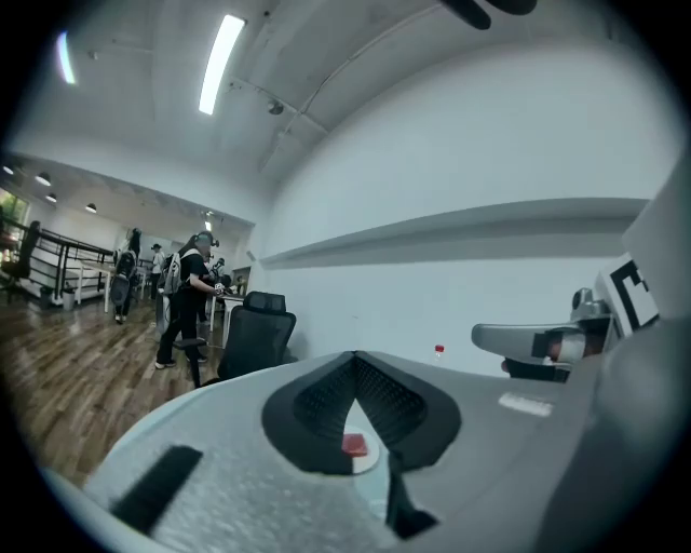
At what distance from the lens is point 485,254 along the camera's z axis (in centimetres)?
56.5

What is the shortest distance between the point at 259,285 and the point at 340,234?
220.1 cm

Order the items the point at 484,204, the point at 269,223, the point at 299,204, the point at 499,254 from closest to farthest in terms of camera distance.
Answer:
1. the point at 484,204
2. the point at 499,254
3. the point at 299,204
4. the point at 269,223

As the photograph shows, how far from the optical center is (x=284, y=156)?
219.2 centimetres

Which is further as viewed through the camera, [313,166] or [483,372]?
[313,166]

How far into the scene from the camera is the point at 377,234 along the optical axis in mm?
922

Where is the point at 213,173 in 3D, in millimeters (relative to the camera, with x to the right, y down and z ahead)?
(-2337, -1769, 2072)

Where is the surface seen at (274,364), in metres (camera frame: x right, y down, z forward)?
(-0.540, 0.660, 1.056)

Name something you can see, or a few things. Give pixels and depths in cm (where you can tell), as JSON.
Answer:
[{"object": "plate", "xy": [368, 462]}, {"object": "meat", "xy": [355, 442]}, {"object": "black office chair", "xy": [257, 331], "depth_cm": 111.0}]

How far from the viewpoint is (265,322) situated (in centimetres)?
115.9

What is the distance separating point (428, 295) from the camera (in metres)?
0.725

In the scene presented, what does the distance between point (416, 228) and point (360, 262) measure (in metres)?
0.441

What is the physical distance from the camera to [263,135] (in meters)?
1.903

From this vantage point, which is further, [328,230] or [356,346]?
[328,230]

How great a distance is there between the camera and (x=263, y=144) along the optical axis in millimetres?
2089

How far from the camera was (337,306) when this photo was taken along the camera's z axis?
3.827 feet

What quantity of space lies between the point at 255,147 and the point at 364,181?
8.539 feet

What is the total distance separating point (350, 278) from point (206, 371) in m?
2.061
